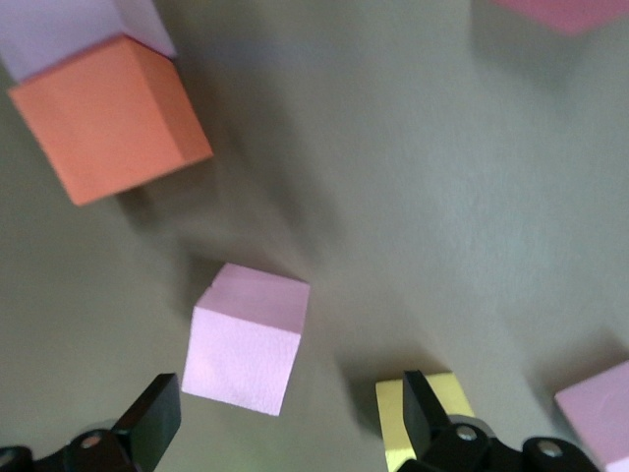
<question>If the items were listed from top to bottom as they appear in the image, would the pale pink block at (42,31) come before the orange block at (110,115)?</question>
<answer>yes</answer>
<question>Which side edge, left or right, would the pale pink block at (42,31) leave the frame through if it took the shortest horizontal path out?</question>
<answer>left</answer>
